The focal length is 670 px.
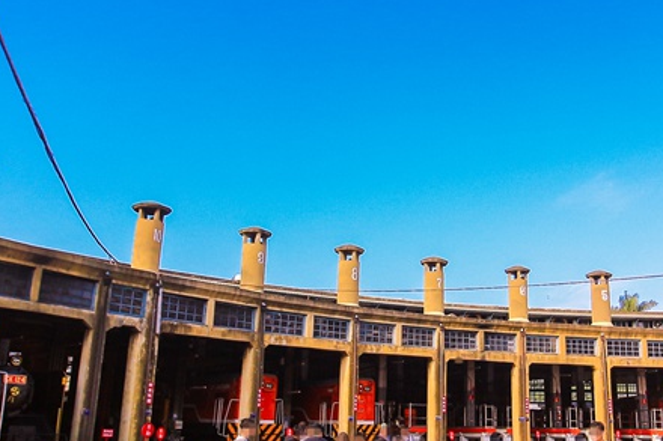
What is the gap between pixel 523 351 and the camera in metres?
30.2

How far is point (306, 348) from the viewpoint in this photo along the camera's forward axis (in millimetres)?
26135

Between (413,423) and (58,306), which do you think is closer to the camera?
(58,306)

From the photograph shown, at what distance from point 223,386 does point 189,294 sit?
4.34 m

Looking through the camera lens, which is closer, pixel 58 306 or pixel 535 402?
pixel 58 306

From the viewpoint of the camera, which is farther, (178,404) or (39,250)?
(178,404)

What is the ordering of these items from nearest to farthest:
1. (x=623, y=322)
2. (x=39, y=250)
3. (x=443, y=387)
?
(x=39, y=250) → (x=443, y=387) → (x=623, y=322)

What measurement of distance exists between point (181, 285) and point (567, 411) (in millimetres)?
23412

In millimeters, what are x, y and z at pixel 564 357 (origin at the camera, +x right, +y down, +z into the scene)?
(11153, 6609, 30425)

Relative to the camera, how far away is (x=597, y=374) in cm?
3052

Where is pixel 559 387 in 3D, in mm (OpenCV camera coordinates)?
(12429, 9147, 34487)

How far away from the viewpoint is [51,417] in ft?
82.4

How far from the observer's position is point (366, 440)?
11797mm

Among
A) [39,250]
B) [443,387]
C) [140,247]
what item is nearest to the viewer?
[39,250]

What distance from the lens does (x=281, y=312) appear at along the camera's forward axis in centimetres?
2583

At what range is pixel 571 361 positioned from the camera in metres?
30.3

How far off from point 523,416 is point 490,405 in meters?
4.26

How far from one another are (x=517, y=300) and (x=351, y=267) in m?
8.82

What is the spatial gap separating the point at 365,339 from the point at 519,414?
329 inches

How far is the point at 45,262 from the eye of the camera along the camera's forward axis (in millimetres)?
20307

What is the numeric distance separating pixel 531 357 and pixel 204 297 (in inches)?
614

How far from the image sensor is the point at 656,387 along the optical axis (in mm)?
36779

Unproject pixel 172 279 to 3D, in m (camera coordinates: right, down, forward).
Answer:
(-5.15, 2.10, 23.29)
